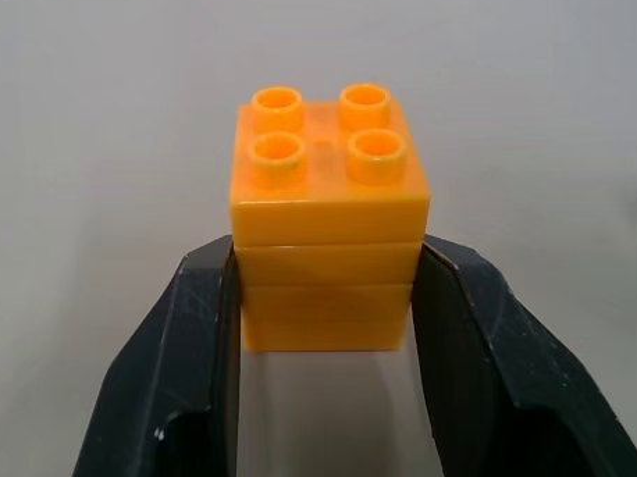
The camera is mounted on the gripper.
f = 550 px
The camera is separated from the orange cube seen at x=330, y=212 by 85 mm.
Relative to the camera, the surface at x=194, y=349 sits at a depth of 71 mm.
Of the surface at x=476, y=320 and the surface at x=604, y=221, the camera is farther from the surface at x=604, y=221.
